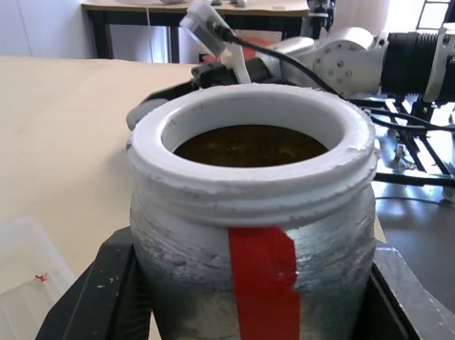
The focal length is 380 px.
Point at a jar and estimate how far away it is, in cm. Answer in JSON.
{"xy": [255, 255], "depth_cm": 5.7}
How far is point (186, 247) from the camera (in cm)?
6.0
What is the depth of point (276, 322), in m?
0.062
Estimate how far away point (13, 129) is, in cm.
45.5
